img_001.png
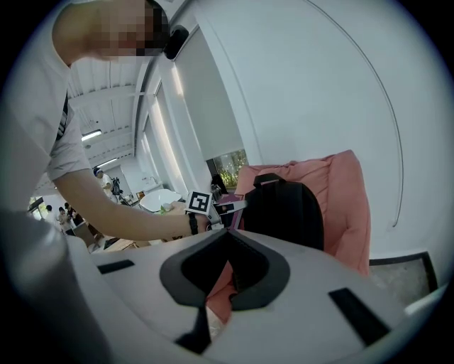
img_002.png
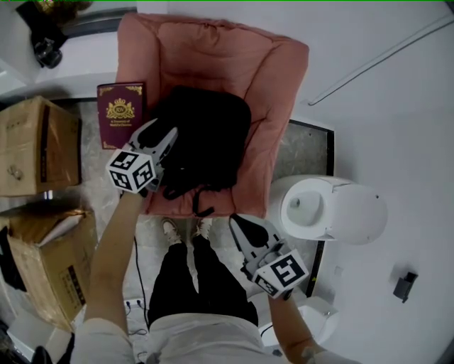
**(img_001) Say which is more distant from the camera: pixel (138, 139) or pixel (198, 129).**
Pixel (138, 139).

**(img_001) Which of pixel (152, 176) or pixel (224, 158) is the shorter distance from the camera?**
Pixel (224, 158).

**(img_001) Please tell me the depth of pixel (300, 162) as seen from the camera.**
0.50 metres.

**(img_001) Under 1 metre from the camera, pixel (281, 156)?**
Yes.

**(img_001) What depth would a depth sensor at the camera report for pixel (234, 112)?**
0.64 metres.

